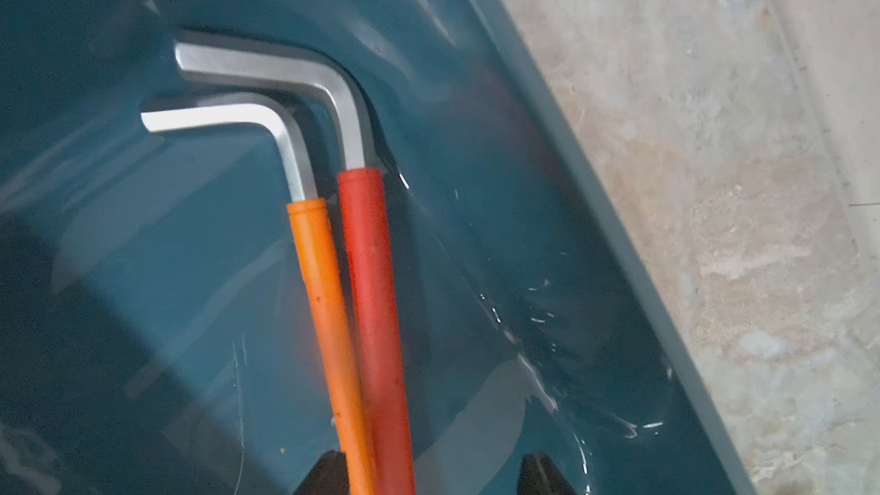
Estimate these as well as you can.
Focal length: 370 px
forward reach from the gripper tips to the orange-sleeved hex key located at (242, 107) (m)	0.043
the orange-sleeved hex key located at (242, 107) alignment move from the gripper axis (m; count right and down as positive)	-0.054, -0.076
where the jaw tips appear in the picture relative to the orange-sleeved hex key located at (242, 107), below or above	below
